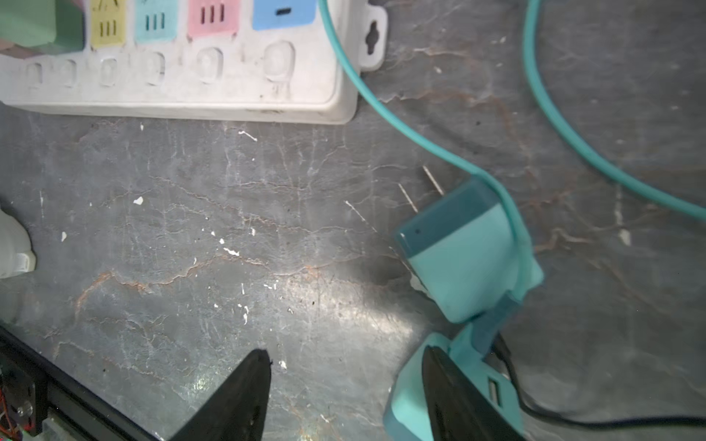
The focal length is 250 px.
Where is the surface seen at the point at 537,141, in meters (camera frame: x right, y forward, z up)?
(0.084, 0.108, 0.032)

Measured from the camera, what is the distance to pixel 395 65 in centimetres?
12.5

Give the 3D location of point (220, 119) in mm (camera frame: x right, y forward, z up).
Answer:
(-83, 165, 62)

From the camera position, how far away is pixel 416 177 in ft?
0.413

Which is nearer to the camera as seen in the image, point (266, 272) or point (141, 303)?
point (266, 272)

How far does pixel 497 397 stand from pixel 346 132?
0.135 metres

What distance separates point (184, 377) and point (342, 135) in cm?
21.2

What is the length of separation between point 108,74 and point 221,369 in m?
0.199

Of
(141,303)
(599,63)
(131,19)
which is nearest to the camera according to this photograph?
(599,63)

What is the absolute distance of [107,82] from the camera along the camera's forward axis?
0.155 meters

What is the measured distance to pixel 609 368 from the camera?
0.105 m

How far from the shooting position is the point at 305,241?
150mm

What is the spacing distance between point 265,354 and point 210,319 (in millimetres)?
115

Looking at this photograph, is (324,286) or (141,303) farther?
(141,303)

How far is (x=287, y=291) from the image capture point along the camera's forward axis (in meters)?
0.157

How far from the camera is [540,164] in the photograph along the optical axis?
108mm

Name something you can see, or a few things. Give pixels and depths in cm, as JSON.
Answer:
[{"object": "table", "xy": [229, 229], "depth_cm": 16.9}, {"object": "teal charger plug", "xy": [465, 248], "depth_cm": 9.7}, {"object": "power strip", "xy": [183, 87], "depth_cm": 13.4}]

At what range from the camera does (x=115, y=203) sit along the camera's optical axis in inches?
8.20
